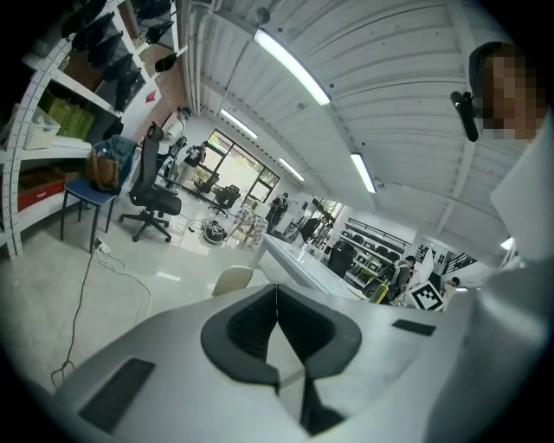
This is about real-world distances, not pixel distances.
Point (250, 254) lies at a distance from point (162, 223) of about 5.5 ft.
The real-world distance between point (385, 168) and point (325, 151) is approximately 5.0 ft.
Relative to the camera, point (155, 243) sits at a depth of 3.8 ft.
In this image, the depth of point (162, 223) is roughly 5.1 ft.
